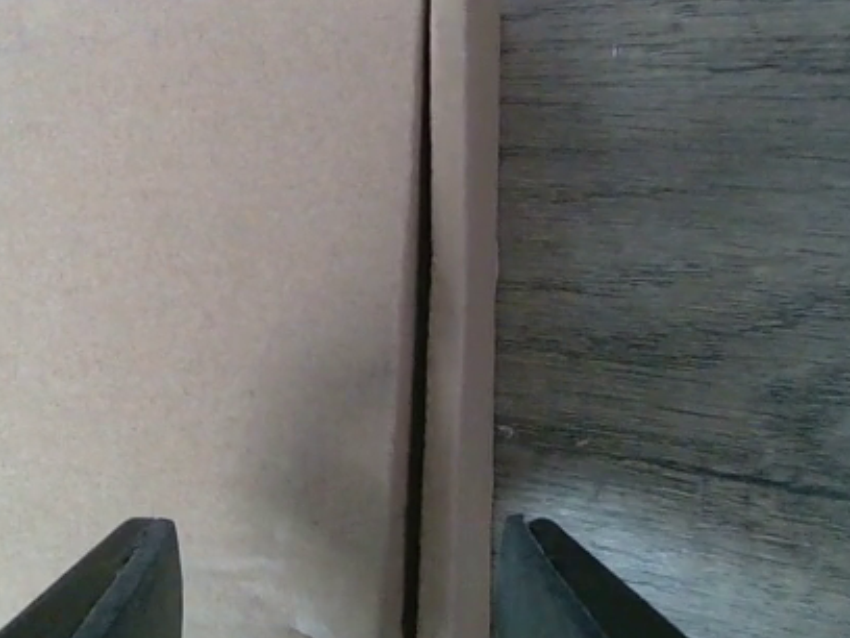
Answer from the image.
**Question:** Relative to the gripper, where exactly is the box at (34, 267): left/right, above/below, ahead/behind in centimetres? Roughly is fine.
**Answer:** 5 cm left / 1 cm up / 6 cm forward

